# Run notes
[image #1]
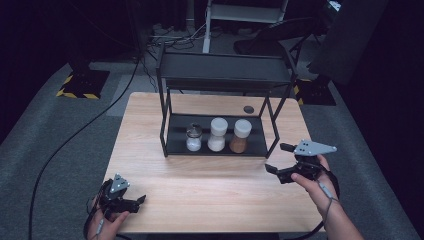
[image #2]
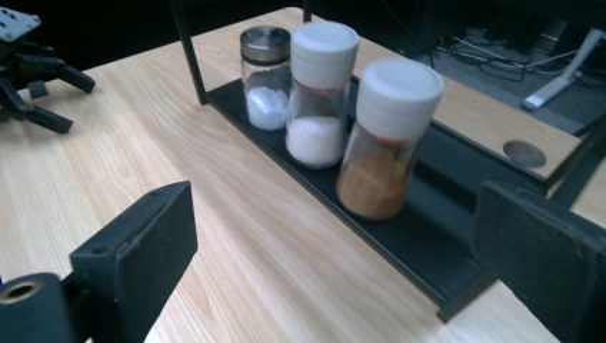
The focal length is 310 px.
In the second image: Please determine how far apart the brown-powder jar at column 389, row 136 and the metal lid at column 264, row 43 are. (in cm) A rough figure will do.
Approx. 17 cm.
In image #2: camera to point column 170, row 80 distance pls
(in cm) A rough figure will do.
Approx. 49 cm.
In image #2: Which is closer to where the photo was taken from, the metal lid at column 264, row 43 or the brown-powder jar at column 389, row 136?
The brown-powder jar.
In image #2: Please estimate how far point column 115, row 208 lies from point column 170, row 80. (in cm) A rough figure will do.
Approx. 25 cm.
